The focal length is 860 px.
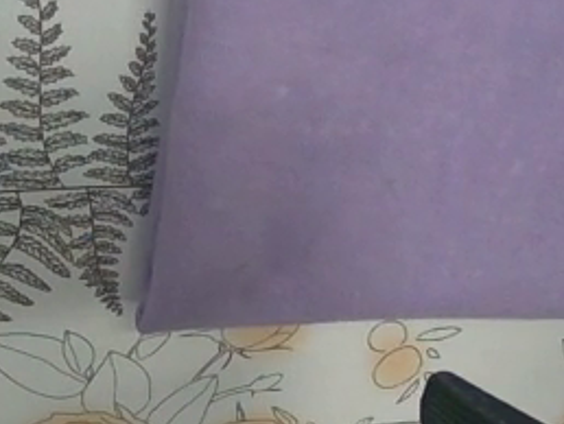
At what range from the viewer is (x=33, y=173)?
15.8 cm

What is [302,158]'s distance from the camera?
0.176m

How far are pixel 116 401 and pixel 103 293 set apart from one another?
0.027 meters

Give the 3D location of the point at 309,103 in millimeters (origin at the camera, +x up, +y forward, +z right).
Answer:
(21, 172, 5)

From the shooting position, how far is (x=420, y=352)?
0.208 metres

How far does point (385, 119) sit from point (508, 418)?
76mm

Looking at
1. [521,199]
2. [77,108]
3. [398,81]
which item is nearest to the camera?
[77,108]

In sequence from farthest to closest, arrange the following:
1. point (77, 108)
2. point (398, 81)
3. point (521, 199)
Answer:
1. point (521, 199)
2. point (398, 81)
3. point (77, 108)

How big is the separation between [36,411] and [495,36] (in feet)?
0.402

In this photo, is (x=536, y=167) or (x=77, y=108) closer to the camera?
(x=77, y=108)

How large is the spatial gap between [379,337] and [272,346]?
0.087ft

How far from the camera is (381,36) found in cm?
17.1

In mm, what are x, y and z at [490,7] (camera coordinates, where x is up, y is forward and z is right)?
(39, 177, 40)

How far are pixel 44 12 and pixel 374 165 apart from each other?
0.073m

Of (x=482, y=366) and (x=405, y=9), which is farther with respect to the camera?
(x=482, y=366)

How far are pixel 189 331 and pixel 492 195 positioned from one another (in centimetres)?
7.3

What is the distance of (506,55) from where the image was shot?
0.182 m

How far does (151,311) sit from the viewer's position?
17.0 cm

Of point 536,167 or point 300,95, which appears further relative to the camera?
point 536,167

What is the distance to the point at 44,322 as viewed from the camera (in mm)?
171

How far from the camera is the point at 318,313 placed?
185 mm

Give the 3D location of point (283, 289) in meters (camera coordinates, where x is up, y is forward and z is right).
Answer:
(-0.017, 0.182, 0.000)

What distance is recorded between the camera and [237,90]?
0.539ft
